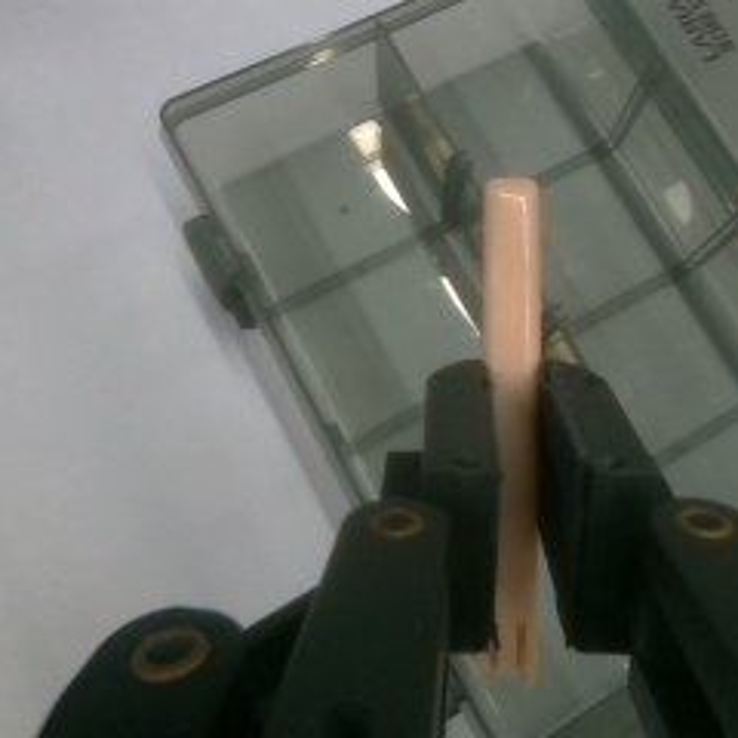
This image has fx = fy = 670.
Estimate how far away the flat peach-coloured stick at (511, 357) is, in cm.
8.9
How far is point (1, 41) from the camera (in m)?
0.219
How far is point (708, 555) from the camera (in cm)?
6.3
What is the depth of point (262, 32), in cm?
22.7
